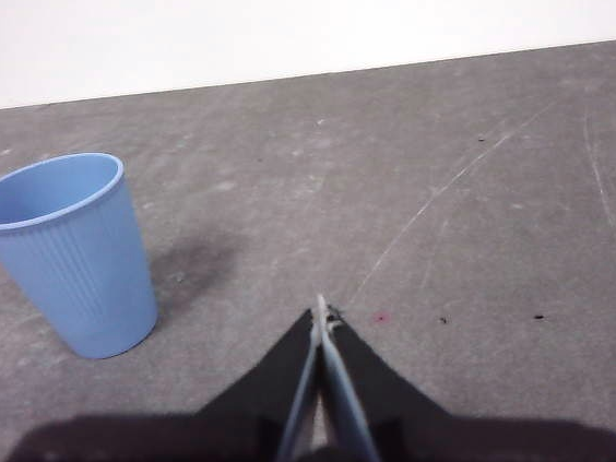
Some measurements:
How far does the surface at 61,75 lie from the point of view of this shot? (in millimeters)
766 millimeters
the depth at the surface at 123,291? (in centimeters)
28.8 centimeters
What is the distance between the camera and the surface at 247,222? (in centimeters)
41.1 centimeters
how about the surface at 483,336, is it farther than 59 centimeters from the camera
no
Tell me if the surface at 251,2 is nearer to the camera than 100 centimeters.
yes
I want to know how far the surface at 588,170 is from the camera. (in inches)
15.3 inches
